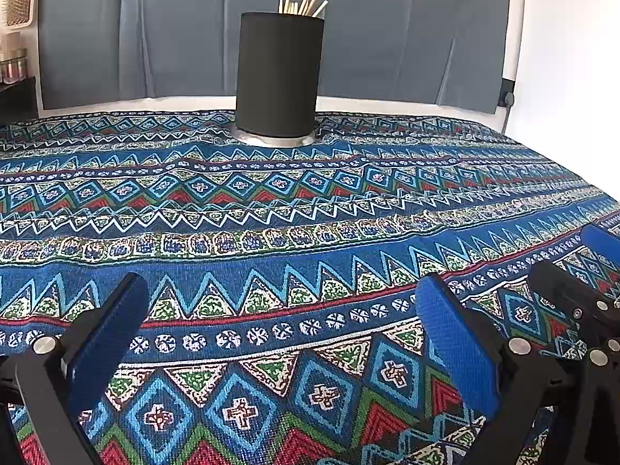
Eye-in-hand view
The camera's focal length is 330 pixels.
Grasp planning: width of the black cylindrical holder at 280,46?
I'd say 10.1 centimetres.

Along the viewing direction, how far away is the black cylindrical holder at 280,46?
Somewhere near 36.6 centimetres.

